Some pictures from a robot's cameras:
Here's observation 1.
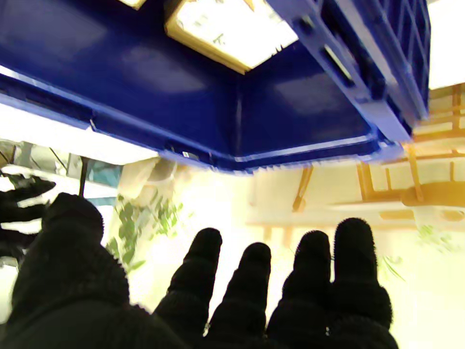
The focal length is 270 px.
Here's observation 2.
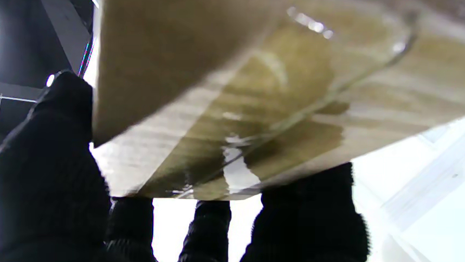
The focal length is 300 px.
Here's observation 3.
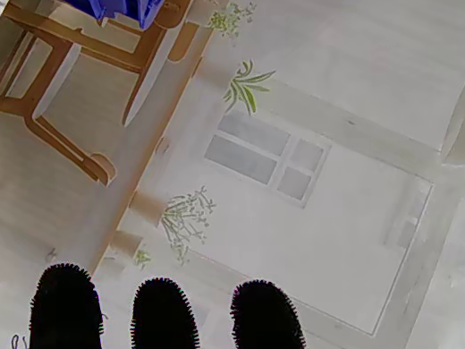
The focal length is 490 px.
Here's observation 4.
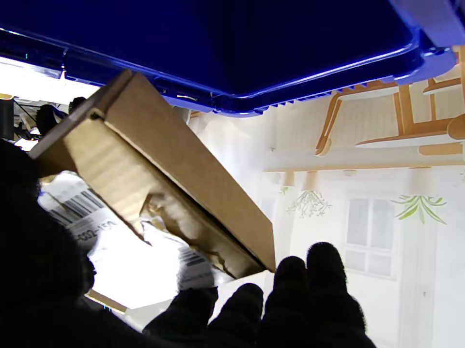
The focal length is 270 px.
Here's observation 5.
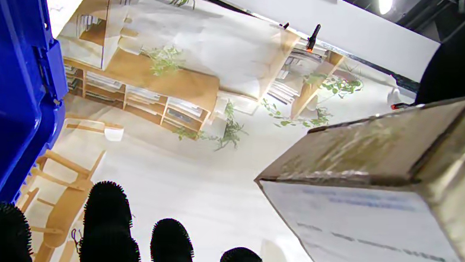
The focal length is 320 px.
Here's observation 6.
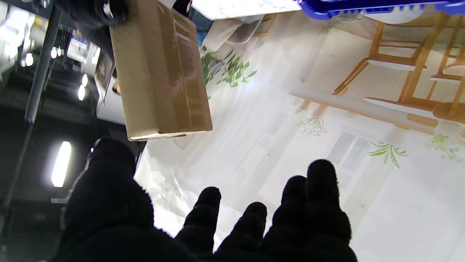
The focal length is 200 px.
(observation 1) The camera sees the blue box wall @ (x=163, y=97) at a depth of 26 cm.
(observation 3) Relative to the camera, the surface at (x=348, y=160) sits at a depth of 68 cm.
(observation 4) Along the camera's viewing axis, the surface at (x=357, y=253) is 54 cm out.
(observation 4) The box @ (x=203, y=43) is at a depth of 26 cm.
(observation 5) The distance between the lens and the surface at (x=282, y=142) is 96 cm.
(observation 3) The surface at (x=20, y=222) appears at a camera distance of 64 cm.
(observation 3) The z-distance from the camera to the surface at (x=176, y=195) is 67 cm.
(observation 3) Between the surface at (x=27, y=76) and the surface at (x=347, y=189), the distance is 48 cm.
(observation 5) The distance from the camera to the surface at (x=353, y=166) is 12 cm.
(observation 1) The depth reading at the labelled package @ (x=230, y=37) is 25 cm.
